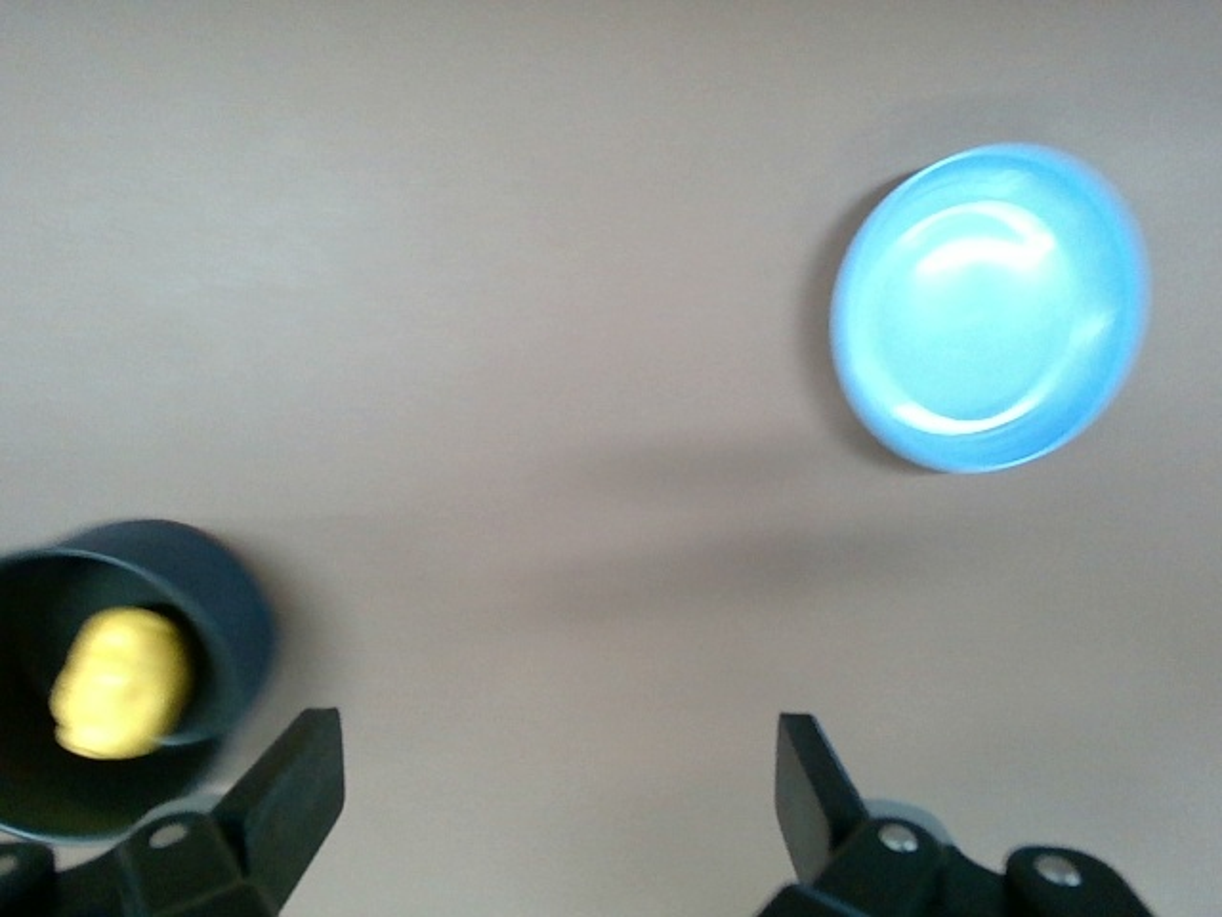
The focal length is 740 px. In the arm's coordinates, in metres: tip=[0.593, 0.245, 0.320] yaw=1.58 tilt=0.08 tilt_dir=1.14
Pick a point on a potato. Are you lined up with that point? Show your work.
Potato: at (121, 684)
Spot straight below the gripper: (560, 481)
Error right in the image ≈ -0.245 m
Error up in the image ≈ -0.097 m
Image right, in the arm's axes = (cos(yaw), sin(yaw)) = (cos(1.58), sin(1.58)) = (-0.009, 1.000)
Image up, in the arm's axes = (-sin(yaw), cos(yaw)) = (-1.000, -0.009)
Move = error right × image right + error up × image up = -0.245 × (-0.009, 1.000) + (-0.097) × (-1.000, -0.009) = (0.099, -0.244) m
Target = tip + move = (0.593, 0.245) + (0.099, -0.244) = (0.692, 0.001) m
Distance to move = √(0.099² + (-0.244)²) = 0.263 m
Lined up (within 0.02 m)? 0.263 ≥ 0.02, so no
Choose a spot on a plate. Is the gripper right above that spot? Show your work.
Plate: at (990, 308)
Spot straight below the gripper: (560, 481)
Error right in the image ≈ 0.279 m
Error up in the image ≈ 0.108 m
Image right, in the arm's axes = (cos(yaw), sin(yaw)) = (cos(1.58), sin(1.58)) = (-0.009, 1.000)
Image up, in the arm's axes = (-sin(yaw), cos(yaw)) = (-1.000, -0.009)
Move = error right × image right + error up × image up = 0.279 × (-0.009, 1.000) + 0.108 × (-1.000, -0.009) = (-0.111, 0.278) m
Target = tip + move = (0.593, 0.245) + (-0.111, 0.278) = (0.482, 0.523) m
Distance to move = √((-0.111)² + 0.278²) = 0.299 m
Lined up (within 0.02 m)? 0.299 ≥ 0.02, so no
